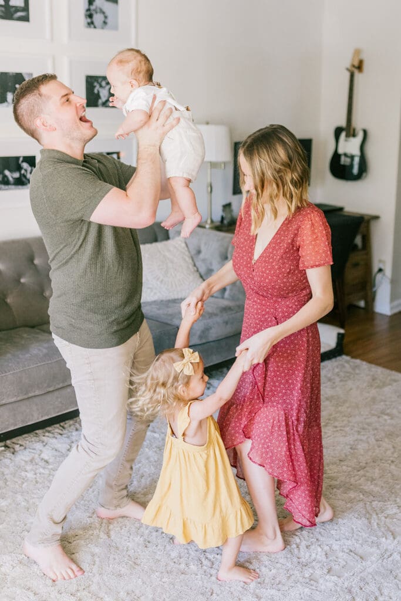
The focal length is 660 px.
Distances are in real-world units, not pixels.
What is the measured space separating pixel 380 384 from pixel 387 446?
76 centimetres

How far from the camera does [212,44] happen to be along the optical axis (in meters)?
4.50

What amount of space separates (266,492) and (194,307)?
0.66 meters

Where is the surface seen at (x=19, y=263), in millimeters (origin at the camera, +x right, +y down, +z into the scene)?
(-940, -191, 3455)

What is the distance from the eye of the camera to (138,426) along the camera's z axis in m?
2.32

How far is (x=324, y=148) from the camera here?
18.0 ft

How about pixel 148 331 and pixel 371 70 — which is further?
pixel 371 70

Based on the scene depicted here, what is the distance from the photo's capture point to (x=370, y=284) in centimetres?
521

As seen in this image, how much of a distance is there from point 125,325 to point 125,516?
84 centimetres

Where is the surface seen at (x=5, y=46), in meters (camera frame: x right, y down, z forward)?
(-1.02, -1.33, 3.48)

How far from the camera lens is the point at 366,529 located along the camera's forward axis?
2385 millimetres

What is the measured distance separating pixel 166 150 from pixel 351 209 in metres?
3.65

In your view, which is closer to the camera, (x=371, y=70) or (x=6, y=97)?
(x=6, y=97)

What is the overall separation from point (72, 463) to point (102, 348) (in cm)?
39

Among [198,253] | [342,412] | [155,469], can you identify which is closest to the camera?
[155,469]

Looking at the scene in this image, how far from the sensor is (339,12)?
5133 mm

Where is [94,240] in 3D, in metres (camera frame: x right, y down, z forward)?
(-0.30, -0.17, 1.87)

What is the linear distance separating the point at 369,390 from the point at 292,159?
2.01 m

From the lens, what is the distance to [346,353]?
4.27 meters

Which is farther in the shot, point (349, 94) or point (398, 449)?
point (349, 94)

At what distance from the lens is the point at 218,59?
179 inches

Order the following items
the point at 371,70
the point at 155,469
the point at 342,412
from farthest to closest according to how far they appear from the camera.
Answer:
the point at 371,70, the point at 342,412, the point at 155,469

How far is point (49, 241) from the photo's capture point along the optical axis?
191 centimetres
